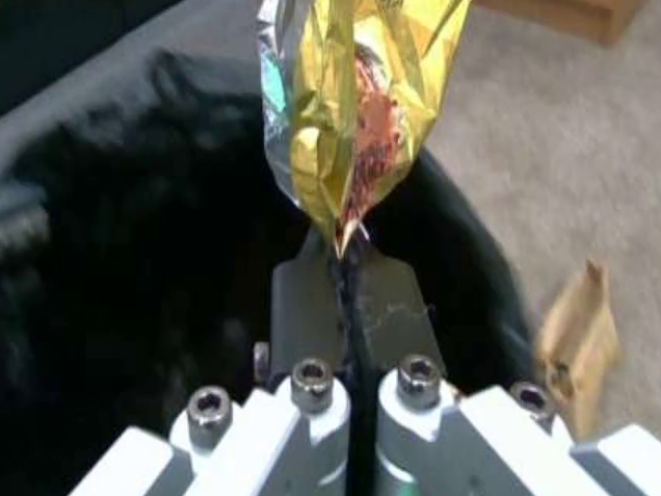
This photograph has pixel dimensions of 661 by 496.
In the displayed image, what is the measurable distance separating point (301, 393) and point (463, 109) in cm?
86.3

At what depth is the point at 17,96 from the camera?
0.615 metres

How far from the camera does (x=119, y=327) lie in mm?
249

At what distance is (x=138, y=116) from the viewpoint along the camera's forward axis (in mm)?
220

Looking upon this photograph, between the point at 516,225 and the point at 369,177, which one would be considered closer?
the point at 369,177

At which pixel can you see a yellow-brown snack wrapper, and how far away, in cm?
(360,32), 11.9 cm

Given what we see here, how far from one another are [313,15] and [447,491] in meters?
0.082

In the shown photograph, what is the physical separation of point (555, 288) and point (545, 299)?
0.072ft

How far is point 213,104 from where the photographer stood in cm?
22.8

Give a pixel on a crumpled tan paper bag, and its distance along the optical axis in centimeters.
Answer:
(579, 339), 55.3 centimeters

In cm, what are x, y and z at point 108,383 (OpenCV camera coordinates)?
(-11.4, 5.2, 25.0)

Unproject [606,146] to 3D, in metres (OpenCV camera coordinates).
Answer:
(0.424, -0.118, 0.822)

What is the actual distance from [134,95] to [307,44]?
0.131 m

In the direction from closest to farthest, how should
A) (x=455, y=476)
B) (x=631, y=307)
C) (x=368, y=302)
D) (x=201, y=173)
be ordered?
1. (x=455, y=476)
2. (x=368, y=302)
3. (x=201, y=173)
4. (x=631, y=307)

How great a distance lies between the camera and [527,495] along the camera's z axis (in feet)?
0.229

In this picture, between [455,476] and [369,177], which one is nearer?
[455,476]

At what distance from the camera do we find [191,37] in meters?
0.765

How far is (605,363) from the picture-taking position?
57.1 cm

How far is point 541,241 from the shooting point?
708 millimetres
